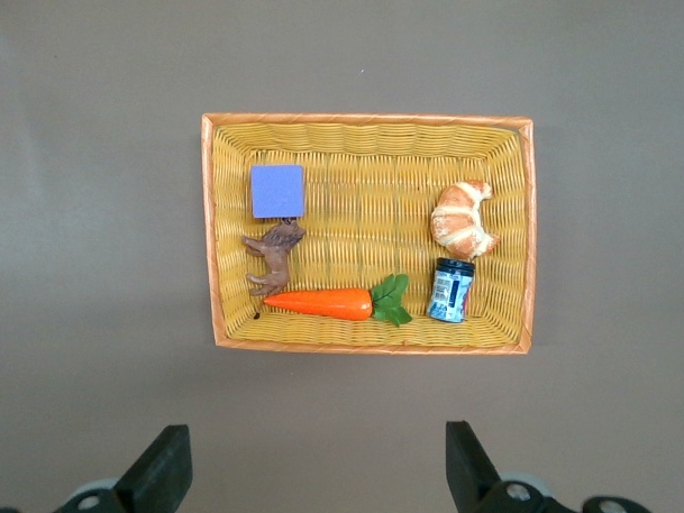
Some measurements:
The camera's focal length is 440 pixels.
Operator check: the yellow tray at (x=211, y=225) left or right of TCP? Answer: Left.
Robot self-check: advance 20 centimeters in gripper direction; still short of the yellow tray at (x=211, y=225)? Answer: Yes.
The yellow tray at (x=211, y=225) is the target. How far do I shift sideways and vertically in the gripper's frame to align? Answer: 15.0 centimeters to the left; 7.3 centimeters up.
